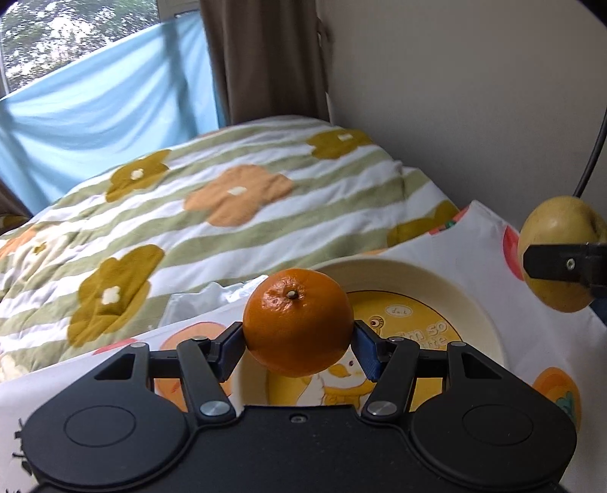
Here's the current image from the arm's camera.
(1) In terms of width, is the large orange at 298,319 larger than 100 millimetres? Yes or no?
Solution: no
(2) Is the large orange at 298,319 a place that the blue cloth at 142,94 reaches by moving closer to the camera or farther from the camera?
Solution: closer
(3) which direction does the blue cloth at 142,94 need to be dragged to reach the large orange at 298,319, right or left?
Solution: right
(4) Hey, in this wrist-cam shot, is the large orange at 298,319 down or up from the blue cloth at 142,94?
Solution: down
